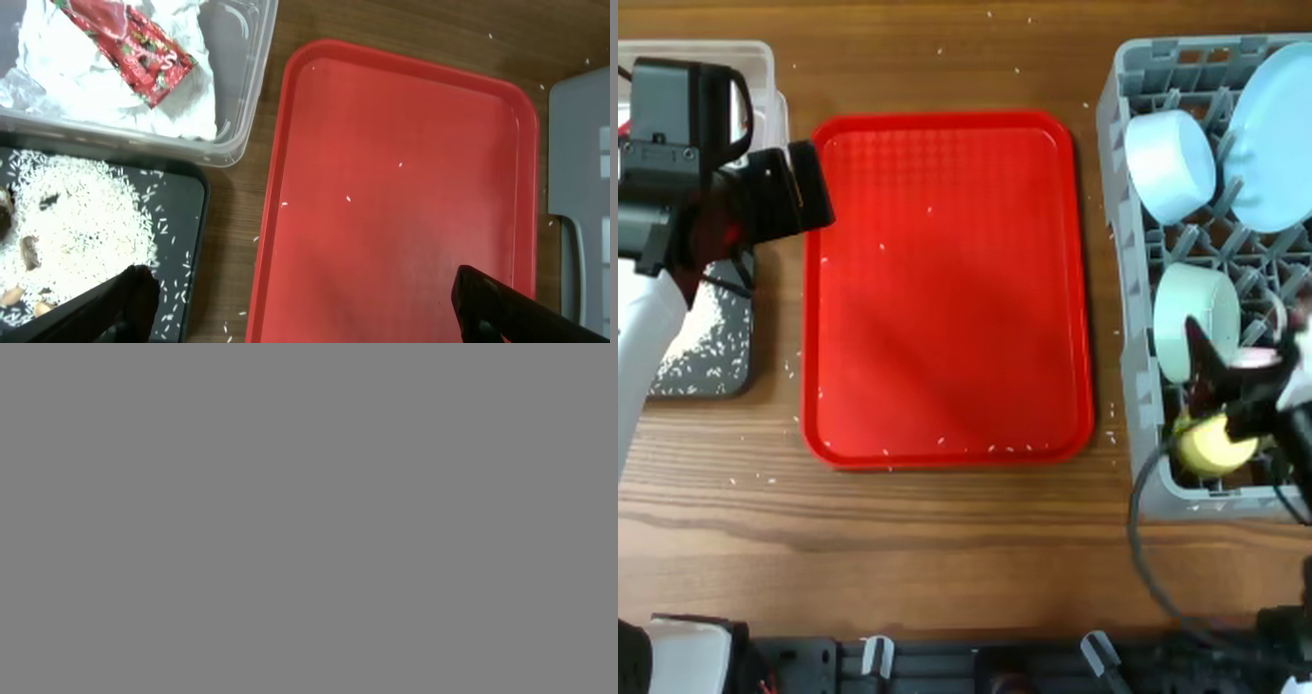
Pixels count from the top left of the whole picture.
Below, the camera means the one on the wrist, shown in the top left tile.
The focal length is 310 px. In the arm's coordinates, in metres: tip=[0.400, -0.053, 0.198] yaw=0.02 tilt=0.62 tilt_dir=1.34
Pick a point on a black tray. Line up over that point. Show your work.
Black tray: pixel (186, 210)
Spot straight below the gripper: (265, 238)
Gap right in the picture ≈ -0.074 m
Gap up in the picture ≈ 0.024 m
Picture right, in the arm's axes = (cos(yaw), sin(yaw)) = (cos(0.02), sin(0.02)) = (1.000, 0.020)
Picture up, in the arm's axes = (-sin(yaw), cos(yaw)) = (-0.020, 1.000)
Move = gap right · picture right + gap up · picture up = -0.074 · (1.000, 0.020) + 0.024 · (-0.020, 1.000) = (-0.074, 0.023) m
New position = tip + move = (0.400, -0.053) + (-0.074, 0.023) = (0.326, -0.030) m
Distance to move = √((-0.074)² + 0.023²) = 0.077 m
Lined up before moving (within 0.02 m)? 0.077 ≥ 0.02, so no
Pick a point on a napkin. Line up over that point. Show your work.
Napkin: pixel (96, 71)
Spot straight below the gripper: (265, 238)
Gap right in the picture ≈ -0.152 m
Gap up in the picture ≈ 0.142 m
Picture right, in the arm's axes = (cos(yaw), sin(yaw)) = (cos(0.02), sin(0.02)) = (1.000, 0.020)
Picture up, in the arm's axes = (-sin(yaw), cos(yaw)) = (-0.020, 1.000)
Move = gap right · picture right + gap up · picture up = -0.152 · (1.000, 0.020) + 0.142 · (-0.020, 1.000) = (-0.155, 0.139) m
New position = tip + move = (0.400, -0.053) + (-0.155, 0.139) = (0.245, 0.086) m
Distance to move = √((-0.155)² + 0.139²) = 0.208 m
Lined up before moving (within 0.02 m)? 0.208 ≥ 0.02, so no
